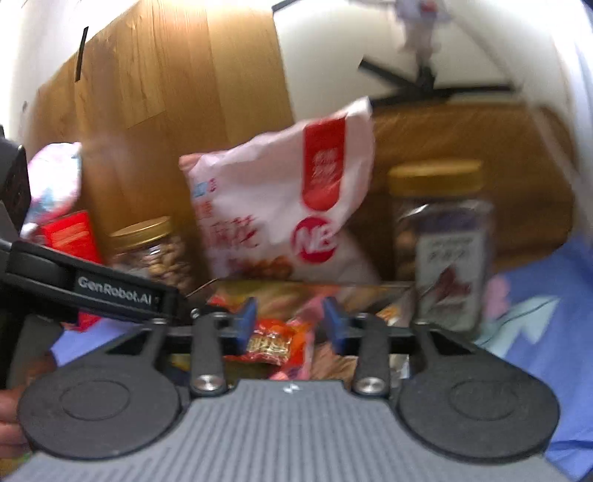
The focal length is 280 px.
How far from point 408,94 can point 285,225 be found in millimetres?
206

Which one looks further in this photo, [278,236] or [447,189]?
[278,236]

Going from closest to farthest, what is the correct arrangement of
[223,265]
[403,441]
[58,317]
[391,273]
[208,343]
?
[403,441] → [208,343] → [58,317] → [391,273] → [223,265]

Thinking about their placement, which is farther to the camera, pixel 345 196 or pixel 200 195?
pixel 200 195

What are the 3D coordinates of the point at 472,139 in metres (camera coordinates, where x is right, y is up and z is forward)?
(0.203, 0.109, 0.244)

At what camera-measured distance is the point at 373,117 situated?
0.28m

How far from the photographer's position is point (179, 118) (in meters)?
0.34

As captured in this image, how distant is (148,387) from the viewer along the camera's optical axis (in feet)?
0.17

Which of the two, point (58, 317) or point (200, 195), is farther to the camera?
point (200, 195)

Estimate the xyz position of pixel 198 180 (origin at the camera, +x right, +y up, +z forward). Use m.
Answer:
(-0.110, 0.069, 0.317)

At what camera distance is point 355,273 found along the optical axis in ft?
0.83

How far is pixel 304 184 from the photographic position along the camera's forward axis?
268mm

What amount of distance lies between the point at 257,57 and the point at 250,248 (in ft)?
0.78

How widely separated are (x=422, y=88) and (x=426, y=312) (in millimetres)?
242

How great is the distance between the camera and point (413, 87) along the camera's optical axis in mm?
260

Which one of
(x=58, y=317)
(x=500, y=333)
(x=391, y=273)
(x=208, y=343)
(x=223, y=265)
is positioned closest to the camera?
(x=208, y=343)

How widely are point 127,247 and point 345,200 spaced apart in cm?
27.8

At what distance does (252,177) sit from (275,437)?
0.26m

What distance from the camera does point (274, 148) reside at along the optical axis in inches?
10.61

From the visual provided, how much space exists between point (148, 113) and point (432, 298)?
435mm

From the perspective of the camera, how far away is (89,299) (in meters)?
0.09

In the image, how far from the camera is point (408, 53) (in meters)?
0.24

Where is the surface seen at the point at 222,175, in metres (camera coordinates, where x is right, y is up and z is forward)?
(-0.074, 0.068, 0.291)
